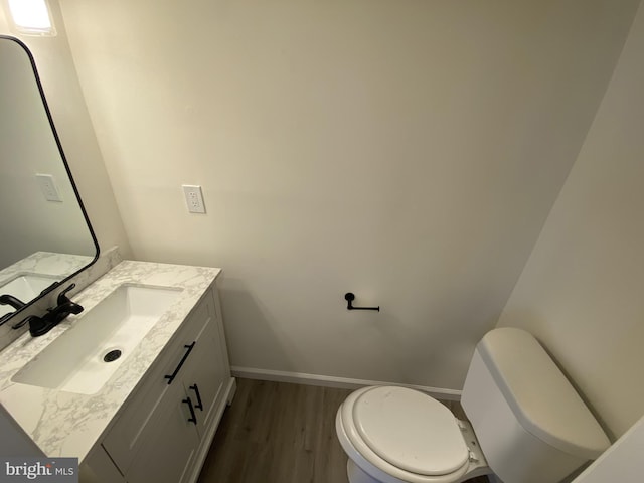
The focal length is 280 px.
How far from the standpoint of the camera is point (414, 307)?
1372mm

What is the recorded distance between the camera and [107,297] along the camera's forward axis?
1.11m

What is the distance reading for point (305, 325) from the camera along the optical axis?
151 cm

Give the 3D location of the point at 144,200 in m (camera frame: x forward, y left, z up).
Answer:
(1.26, 0.79, 0.18)

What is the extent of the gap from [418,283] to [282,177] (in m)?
0.77

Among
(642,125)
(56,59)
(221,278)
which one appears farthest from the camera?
(221,278)

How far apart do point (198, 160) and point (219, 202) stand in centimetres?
19

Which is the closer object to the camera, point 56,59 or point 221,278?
point 56,59

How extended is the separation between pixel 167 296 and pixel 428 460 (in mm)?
1153

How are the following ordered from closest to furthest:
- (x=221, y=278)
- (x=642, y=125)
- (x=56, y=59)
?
(x=642, y=125) < (x=56, y=59) < (x=221, y=278)

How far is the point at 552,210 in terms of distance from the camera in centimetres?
108

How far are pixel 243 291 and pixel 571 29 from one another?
1.56m

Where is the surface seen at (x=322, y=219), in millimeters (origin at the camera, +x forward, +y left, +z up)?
(1214, -2, 93)

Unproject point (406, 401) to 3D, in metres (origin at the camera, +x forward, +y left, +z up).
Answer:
(1.14, -0.34, -0.65)

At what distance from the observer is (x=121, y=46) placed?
1.00 metres

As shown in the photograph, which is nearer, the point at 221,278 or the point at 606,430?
the point at 606,430

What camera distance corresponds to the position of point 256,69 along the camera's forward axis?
0.99 m

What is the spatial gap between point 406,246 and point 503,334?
0.48 metres

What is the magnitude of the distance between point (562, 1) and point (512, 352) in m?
1.10

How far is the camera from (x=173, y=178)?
47.1 inches

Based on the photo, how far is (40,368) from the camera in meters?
0.88

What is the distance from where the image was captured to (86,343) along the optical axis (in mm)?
1030

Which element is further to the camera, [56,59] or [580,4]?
[56,59]
